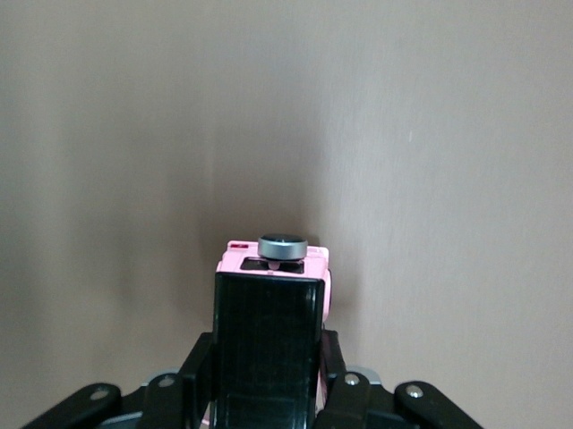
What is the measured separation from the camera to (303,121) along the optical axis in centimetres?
17.1

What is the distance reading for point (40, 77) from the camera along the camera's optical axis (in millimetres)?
171

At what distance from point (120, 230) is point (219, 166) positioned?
0.06 metres

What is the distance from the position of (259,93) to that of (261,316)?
10.7 centimetres

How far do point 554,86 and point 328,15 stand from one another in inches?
4.50

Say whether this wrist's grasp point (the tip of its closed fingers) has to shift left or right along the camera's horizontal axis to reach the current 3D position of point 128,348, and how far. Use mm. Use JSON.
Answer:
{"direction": "left", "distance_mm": 76}

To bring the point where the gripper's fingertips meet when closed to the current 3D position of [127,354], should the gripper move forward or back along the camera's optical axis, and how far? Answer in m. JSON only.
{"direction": "forward", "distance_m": 0.021}

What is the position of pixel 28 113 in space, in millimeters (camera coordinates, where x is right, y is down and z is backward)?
(-131, -53, -173)

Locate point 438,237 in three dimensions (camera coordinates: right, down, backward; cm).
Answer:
(7.5, 1.0, -17.5)

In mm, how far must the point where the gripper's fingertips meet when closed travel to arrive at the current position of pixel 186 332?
48

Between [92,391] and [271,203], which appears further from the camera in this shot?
[271,203]

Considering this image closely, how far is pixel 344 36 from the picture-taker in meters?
0.17

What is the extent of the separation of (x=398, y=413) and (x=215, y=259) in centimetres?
11.0

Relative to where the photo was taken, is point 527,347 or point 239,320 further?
point 527,347

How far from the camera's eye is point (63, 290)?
0.18 m

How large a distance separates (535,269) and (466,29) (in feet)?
0.41

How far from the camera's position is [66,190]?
0.580ft

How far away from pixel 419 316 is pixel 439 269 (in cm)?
2.7

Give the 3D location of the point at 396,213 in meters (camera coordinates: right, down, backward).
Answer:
(0.054, -0.003, -0.174)

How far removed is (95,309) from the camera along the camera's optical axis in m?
0.18

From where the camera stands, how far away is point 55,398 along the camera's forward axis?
0.619 ft

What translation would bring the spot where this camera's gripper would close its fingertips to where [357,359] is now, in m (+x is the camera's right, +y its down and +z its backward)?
(0.046, 0.013, -0.019)

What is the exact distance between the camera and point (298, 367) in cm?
12.7

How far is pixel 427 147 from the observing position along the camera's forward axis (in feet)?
0.56
